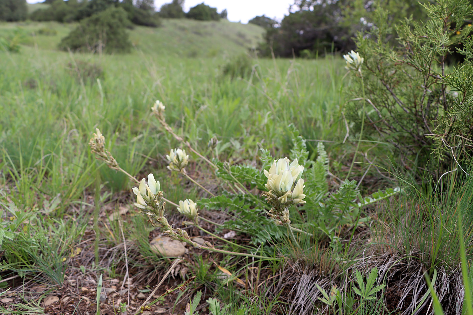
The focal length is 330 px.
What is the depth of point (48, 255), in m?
0.489
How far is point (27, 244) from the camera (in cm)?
47.8
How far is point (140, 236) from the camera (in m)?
0.533
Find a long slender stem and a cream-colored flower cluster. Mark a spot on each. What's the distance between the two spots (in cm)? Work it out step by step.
Long slender stem: at (361, 130), depth: about 53.8 cm
Cream-colored flower cluster: at (285, 180), depth: about 34.0 cm
Offset across the image: about 16.6 cm
Depth offset = 53.8 - 34.0 = 19.8 cm
Straight-line distance = sqrt(offset across the image^2 + depth offset^2) = sqrt(16.6^2 + 19.8^2) = 25.8 cm
